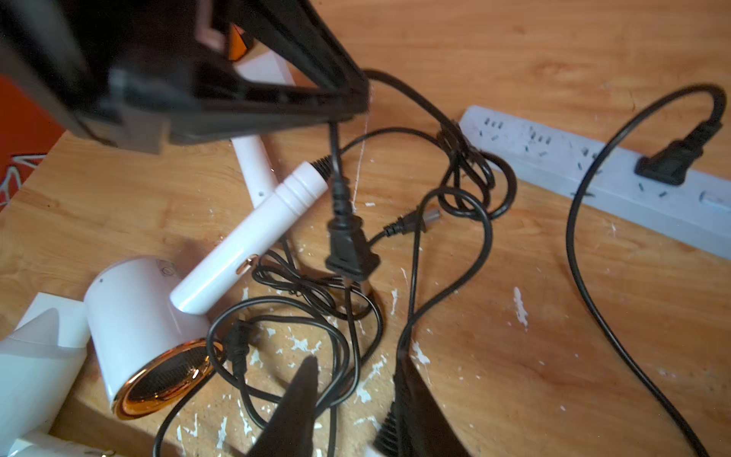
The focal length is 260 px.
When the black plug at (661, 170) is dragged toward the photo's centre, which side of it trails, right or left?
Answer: right
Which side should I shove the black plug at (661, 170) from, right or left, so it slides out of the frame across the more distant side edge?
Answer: right
